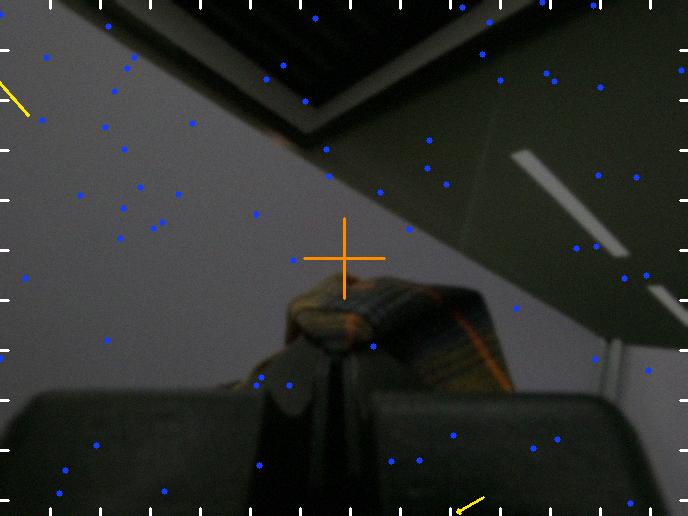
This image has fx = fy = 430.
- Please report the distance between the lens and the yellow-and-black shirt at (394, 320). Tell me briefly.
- It's roughly 4.5 inches from the lens.
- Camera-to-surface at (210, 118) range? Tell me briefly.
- Depth: 12.1 inches.
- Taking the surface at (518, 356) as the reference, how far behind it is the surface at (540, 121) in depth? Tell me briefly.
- 23.6 inches, approximately.
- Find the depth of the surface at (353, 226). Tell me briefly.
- The camera is 14.2 inches from the surface at (353, 226).
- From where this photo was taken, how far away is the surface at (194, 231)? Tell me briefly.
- It's roughly 11.6 inches from the lens.
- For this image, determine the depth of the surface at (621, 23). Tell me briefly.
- It's about 36.9 inches away.
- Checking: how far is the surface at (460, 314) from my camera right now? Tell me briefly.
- The camera is 5.2 inches from the surface at (460, 314).
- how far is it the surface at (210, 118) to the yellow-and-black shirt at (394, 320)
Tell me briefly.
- 9.9 inches or so.
